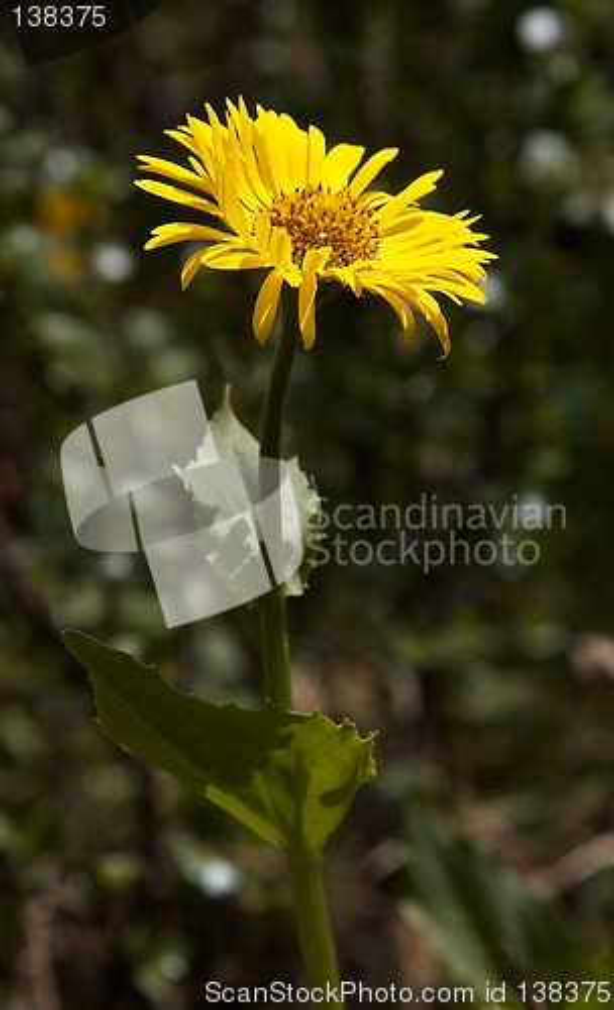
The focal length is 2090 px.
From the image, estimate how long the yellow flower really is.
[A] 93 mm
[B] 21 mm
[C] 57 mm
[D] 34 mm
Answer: [C]
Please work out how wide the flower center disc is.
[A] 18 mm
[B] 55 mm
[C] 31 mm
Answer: [A]
